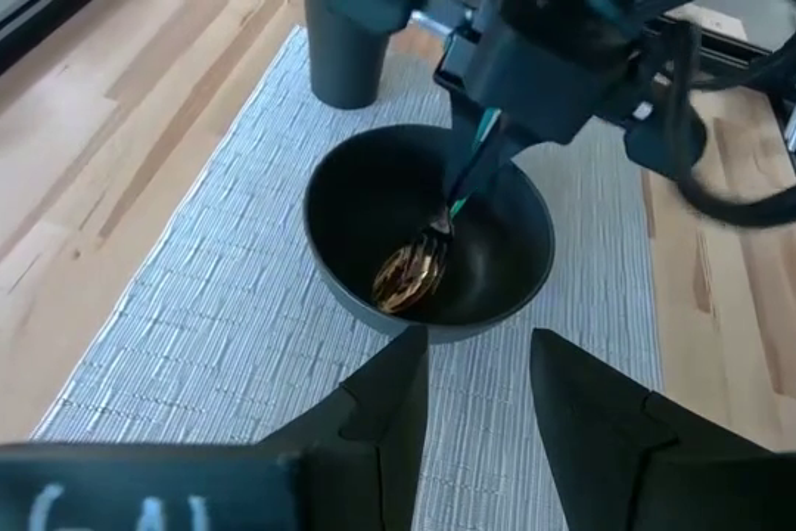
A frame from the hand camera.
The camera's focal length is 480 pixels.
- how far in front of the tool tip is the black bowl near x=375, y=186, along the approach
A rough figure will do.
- 24 cm more.
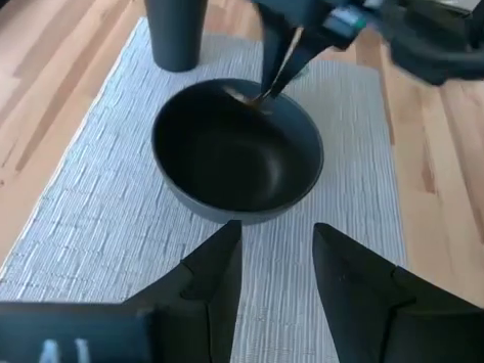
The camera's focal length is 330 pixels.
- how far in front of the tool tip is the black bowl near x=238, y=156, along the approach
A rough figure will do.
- 25 cm more.
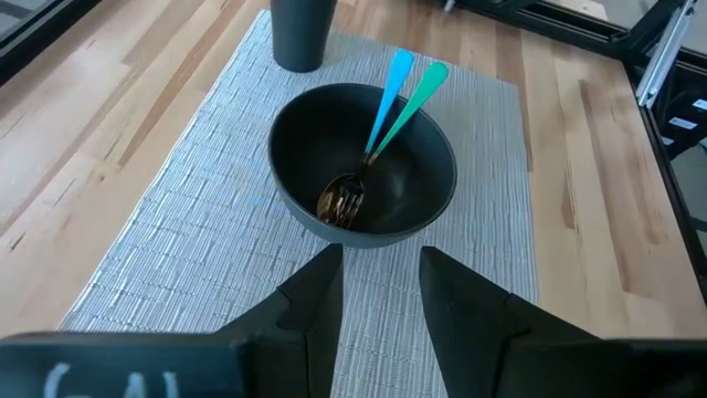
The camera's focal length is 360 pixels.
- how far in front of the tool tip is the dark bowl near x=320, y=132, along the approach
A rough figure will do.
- 24 cm more.
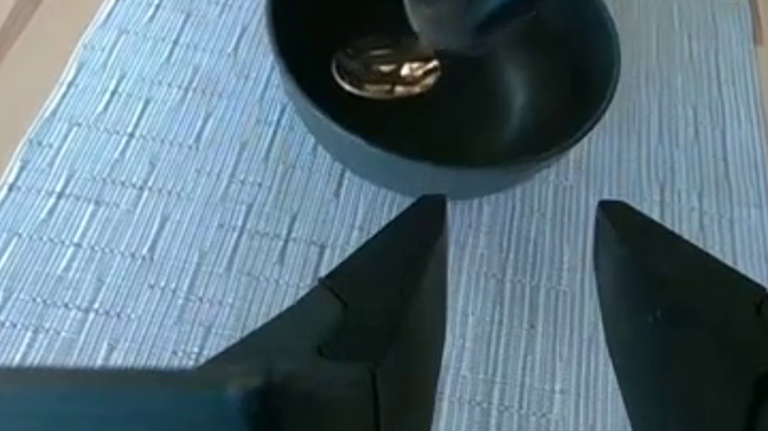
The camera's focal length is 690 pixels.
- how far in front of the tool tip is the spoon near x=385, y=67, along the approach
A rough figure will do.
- 24 cm more.
